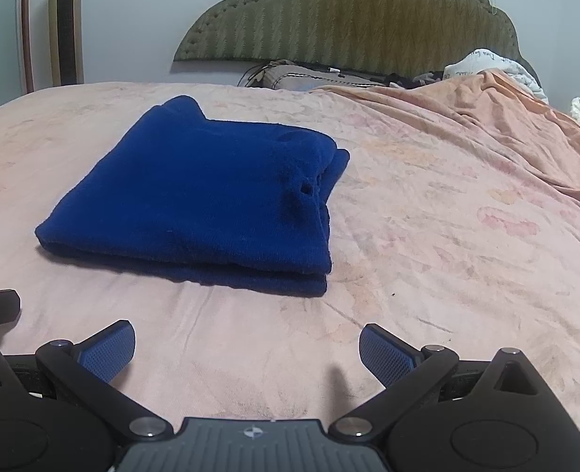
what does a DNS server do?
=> It translates domain names into IP addresses.
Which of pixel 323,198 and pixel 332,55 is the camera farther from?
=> pixel 332,55
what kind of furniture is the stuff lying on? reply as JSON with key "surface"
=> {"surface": "bed"}
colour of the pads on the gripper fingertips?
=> blue, slightly greyish
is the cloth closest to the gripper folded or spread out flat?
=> It's folded.
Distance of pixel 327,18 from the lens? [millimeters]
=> 1320 mm
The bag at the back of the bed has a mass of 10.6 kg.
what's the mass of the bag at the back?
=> The bag's mass is 10.6 kg.
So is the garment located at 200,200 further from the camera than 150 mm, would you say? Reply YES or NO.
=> YES
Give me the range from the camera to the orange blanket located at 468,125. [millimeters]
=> 584 mm
